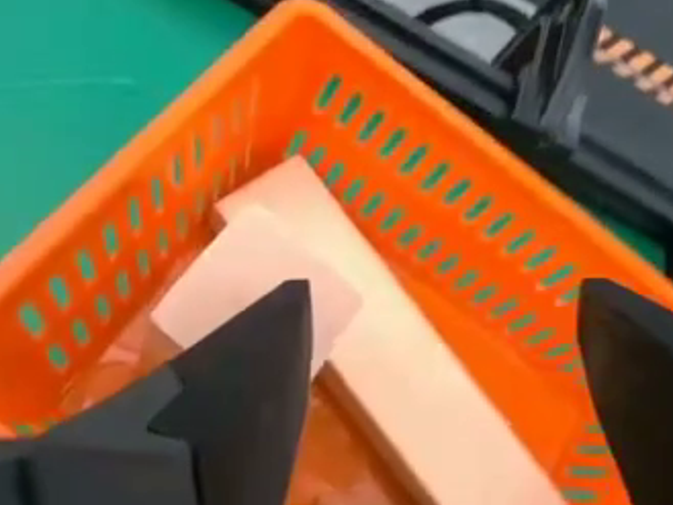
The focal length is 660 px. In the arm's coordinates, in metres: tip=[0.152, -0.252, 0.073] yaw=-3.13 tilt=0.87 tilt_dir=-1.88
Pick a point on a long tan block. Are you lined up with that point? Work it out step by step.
Long tan block: pixel (377, 362)
Where the gripper would land if lowered straight down: (333, 370)
Gap right in the image ≈ 0.012 m
Gap up in the image ≈ 0.003 m
Image right, in the arm's axes = (cos(yaw), sin(yaw)) = (cos(-3.13), sin(-3.13)) = (-1.000, -0.012)
Image up, in the arm's axes = (-sin(yaw), cos(yaw)) = (0.012, -1.000)
Move = gap right × image right + gap up × image up = 0.012 × (-1.000, -0.012) + 0.003 × (0.012, -1.000) = (-0.012, -0.003) m
Target = tip + move = (0.152, -0.252) + (-0.012, -0.003) = (0.140, -0.255) m
Length of the move = √((-0.012)² + (-0.003)²) = 0.012 m
Lined up (within 0.02 m)? 0.012 < 0.02, so yes
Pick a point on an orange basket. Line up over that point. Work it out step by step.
Orange basket: pixel (131, 281)
Where the gripper would land if lowered straight down: (333, 370)
Gap right in the image ≈ -0.050 m
Gap up in the image ≈ 0.017 m
Image right, in the arm's axes = (cos(yaw), sin(yaw)) = (cos(-3.13), sin(-3.13)) = (-1.000, -0.012)
Image up, in the arm's axes = (-sin(yaw), cos(yaw)) = (0.012, -1.000)
Move = gap right × image right + gap up × image up = -0.050 × (-1.000, -0.012) + 0.017 × (0.012, -1.000) = (0.050, -0.016) m
Target = tip + move = (0.152, -0.252) + (0.050, -0.016) = (0.202, -0.268) m
Length of the move = √(0.050² + (-0.016)²) = 0.052 m
Lined up before the move (within 0.02 m)? 0.052 ≥ 0.02, so no
